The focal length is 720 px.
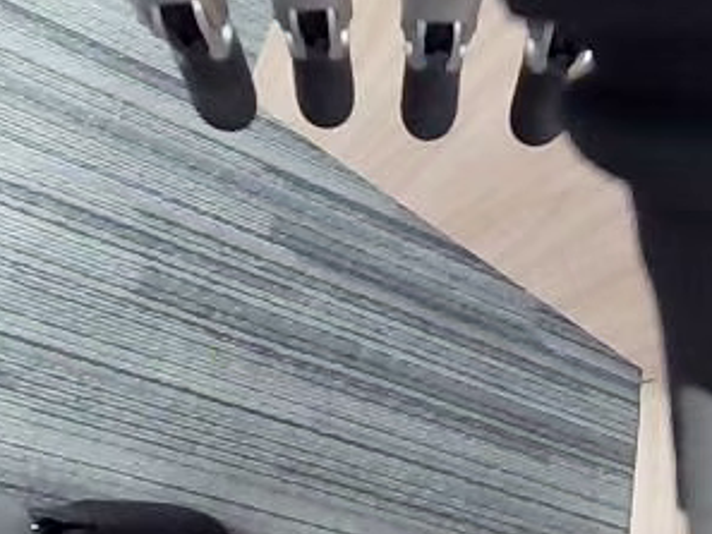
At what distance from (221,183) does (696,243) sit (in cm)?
52.6

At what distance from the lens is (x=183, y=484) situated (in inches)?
18.70

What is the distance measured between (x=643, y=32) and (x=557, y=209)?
0.42 metres

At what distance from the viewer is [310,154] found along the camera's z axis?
0.59m

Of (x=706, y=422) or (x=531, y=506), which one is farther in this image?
(x=531, y=506)

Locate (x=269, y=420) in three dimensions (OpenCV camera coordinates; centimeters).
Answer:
(-5.9, 10.6, 50.6)

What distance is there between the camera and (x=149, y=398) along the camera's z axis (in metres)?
0.49

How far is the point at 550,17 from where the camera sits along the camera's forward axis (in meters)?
0.05

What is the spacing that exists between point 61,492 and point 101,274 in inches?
5.57

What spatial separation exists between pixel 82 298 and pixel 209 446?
0.422ft

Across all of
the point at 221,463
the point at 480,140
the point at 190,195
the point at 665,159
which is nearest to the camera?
the point at 665,159

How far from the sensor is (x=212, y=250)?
1.758ft

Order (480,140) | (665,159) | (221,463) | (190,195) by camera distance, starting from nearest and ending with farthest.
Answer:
(665,159), (480,140), (221,463), (190,195)

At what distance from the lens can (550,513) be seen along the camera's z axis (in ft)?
1.81

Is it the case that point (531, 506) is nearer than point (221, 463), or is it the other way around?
point (221, 463)

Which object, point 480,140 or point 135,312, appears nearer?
point 480,140

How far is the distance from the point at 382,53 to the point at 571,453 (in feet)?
1.17

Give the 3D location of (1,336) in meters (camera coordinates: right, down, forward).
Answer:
(-0.218, 0.043, 0.473)

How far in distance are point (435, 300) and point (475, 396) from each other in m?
0.08

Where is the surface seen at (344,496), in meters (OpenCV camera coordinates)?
(-0.008, 0.161, 0.505)

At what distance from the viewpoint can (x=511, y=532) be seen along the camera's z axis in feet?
1.76

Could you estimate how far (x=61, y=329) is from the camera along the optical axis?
48.5 centimetres

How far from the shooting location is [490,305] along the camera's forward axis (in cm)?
59.6
